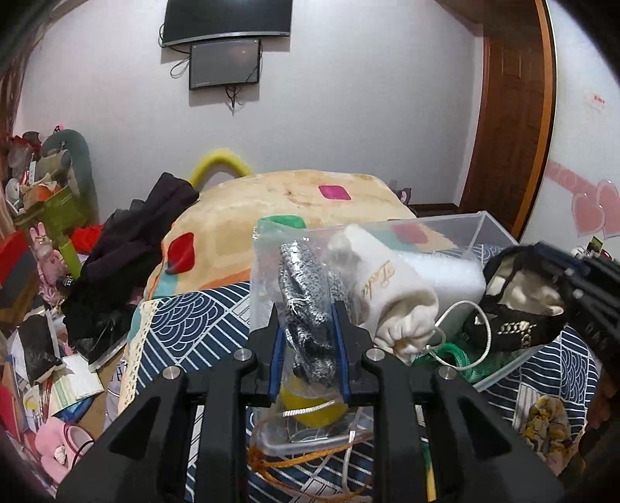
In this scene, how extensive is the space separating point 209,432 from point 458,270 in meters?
0.165

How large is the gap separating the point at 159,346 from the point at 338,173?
80.5 cm

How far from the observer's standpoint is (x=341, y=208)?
63.7cm

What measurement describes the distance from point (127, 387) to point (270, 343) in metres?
0.188

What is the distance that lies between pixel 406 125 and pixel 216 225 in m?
1.624

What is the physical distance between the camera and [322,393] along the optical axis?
96mm

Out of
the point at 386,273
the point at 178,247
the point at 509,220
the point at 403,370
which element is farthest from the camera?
the point at 509,220

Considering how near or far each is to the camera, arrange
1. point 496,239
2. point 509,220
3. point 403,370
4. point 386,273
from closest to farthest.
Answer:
point 403,370, point 386,273, point 496,239, point 509,220

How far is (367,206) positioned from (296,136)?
0.937 meters

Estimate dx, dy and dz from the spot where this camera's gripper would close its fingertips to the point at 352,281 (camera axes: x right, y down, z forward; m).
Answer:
(0.024, -0.017, 0.002)

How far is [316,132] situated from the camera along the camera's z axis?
1.378m

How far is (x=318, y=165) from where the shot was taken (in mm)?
1514

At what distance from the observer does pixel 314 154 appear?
1463mm

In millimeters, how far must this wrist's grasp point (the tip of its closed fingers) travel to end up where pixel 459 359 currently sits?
115

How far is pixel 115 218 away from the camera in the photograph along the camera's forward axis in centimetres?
65.9

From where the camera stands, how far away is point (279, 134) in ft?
4.345

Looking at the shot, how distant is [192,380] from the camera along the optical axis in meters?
0.066

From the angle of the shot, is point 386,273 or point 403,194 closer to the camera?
point 386,273

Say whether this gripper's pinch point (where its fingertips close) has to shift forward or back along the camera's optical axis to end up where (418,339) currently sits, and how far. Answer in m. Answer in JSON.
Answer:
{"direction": "back", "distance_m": 0.018}

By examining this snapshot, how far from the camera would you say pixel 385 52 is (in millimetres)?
1131

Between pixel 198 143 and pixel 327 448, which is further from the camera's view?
pixel 198 143

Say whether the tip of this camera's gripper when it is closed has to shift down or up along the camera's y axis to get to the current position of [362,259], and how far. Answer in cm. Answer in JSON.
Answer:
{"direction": "up", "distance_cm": 2.9}

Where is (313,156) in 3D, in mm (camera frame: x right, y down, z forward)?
(20, -611, 1470)

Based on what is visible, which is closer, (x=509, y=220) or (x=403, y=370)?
(x=403, y=370)

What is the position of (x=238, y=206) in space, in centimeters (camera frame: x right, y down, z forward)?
(-16.6, -10.0, 52.5)

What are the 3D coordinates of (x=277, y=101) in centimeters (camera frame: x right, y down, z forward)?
(-19.6, -87.1, 119.9)

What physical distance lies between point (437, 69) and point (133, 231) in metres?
2.143
